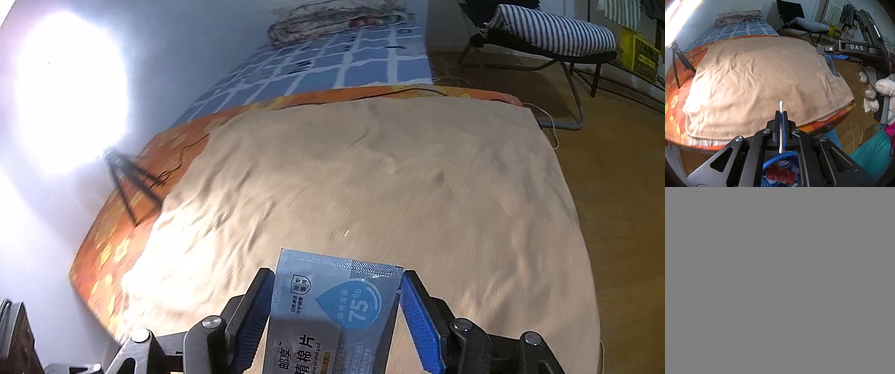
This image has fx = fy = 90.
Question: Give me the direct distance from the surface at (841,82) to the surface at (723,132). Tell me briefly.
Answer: Estimated: 481 millimetres.

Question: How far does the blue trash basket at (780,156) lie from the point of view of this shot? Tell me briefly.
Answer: Roughly 195 millimetres from the viewpoint.

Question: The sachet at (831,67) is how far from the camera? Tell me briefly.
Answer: Approximately 174 millimetres.

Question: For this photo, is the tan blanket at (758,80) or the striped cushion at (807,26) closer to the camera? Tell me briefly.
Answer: The tan blanket, I think.

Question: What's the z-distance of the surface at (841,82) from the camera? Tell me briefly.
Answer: The camera is 342 millimetres from the surface at (841,82).

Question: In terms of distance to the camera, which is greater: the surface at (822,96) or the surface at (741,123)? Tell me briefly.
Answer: It would be the surface at (822,96).

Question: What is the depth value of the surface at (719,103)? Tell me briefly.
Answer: Looks like 195 millimetres.

